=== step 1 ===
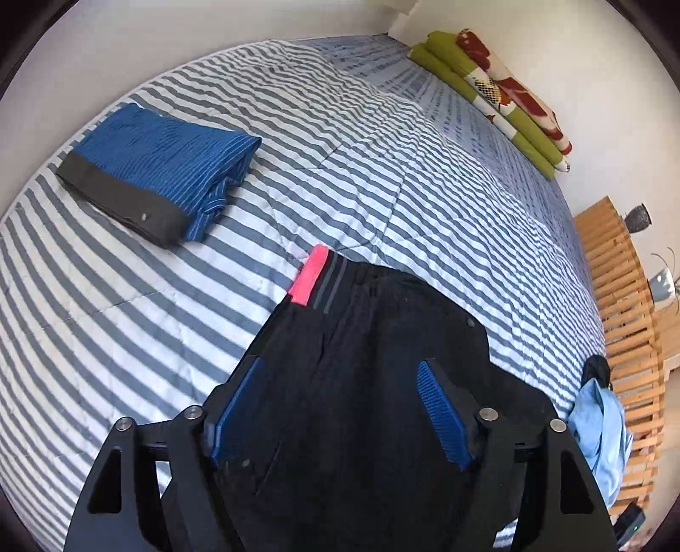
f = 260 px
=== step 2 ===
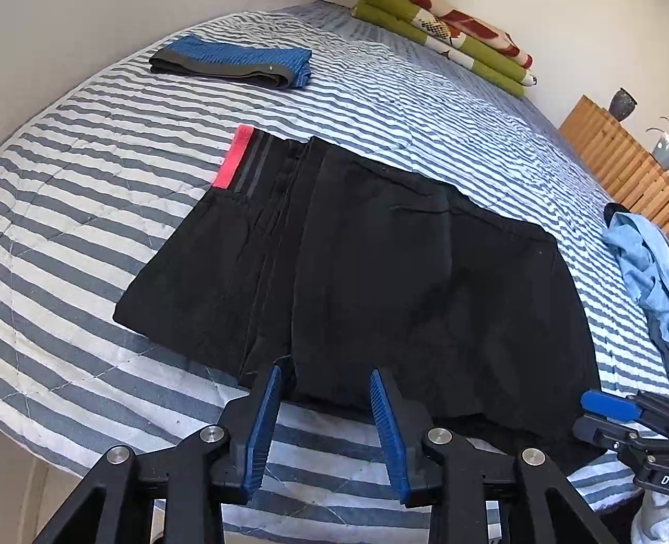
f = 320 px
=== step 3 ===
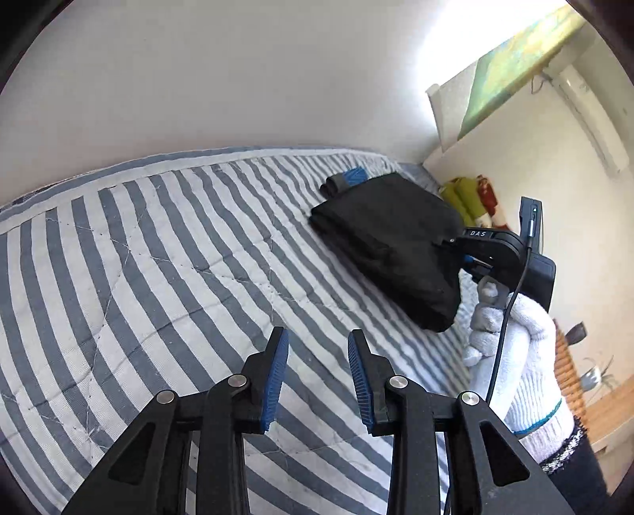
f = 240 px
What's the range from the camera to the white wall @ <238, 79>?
It's about 6.2 inches away.
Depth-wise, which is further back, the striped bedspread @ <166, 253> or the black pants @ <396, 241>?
The black pants lies farther out.
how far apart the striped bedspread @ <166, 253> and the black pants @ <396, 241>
About 8.1 inches apart.
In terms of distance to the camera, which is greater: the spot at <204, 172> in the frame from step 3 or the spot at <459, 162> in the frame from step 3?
The spot at <459, 162> in the frame from step 3 is further.
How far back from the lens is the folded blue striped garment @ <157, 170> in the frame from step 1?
The depth is 7.1 inches.
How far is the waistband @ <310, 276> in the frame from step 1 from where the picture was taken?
Estimated at 8.6 inches.
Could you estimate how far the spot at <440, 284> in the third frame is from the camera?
Estimated at 9.0 inches.
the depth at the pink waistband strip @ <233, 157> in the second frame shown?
Roughly 7.8 inches from the viewpoint.
